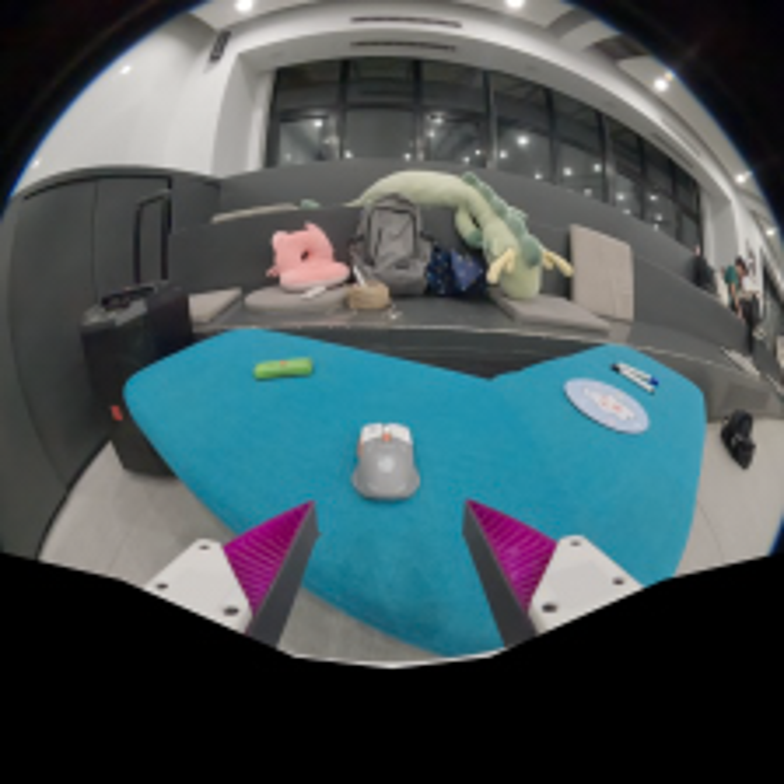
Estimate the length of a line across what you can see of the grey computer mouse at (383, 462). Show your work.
Actual size ≈ 5.9 cm
Edges: (358, 462), (414, 462)
Apparent size = 414 − 358 = 56 px
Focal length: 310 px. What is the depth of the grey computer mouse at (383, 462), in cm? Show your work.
Depth = focal length × actual size / apparent size = 310 × 5.9 / 56 = 32.7 cm
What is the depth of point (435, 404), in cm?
48.5
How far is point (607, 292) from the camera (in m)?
1.258
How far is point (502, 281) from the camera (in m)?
1.108
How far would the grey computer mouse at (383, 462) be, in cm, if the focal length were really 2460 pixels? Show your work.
Depth = focal length × actual size / apparent size = 2460 × 5.9 / 56 = 259.2 cm
